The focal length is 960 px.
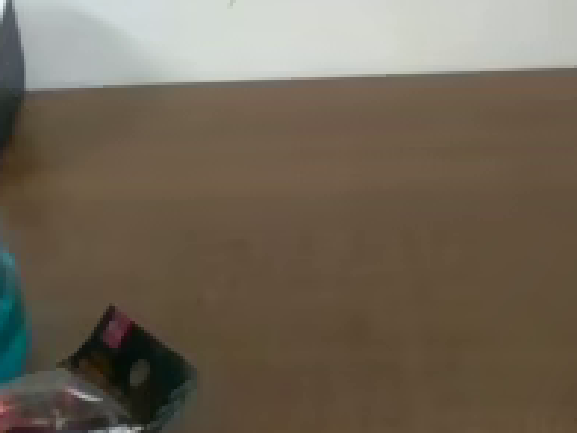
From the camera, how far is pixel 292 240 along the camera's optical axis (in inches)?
18.06

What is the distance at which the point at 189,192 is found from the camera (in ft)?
1.664

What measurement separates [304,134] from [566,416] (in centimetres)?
26.0

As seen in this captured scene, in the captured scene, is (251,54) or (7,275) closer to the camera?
(7,275)

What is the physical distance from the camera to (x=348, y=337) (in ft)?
1.289

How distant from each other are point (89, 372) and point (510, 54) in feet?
1.221

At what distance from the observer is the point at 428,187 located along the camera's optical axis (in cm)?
49.4

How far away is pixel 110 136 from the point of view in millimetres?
572

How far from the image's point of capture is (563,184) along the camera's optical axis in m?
0.486

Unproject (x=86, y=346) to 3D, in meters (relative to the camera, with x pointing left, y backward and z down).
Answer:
(0.077, -0.369, 0.050)

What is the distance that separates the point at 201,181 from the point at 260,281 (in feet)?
0.338

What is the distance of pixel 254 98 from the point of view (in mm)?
608

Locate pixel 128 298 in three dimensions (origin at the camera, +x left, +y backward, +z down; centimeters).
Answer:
(7.1, -42.8, 3.7)

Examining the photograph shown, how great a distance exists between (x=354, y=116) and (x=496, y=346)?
22.5cm

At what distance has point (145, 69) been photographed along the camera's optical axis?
635mm

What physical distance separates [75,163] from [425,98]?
21.5 cm

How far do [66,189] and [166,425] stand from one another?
20.3 centimetres

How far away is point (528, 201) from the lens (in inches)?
18.58

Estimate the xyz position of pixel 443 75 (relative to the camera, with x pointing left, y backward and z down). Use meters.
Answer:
(-0.099, -0.613, -0.091)
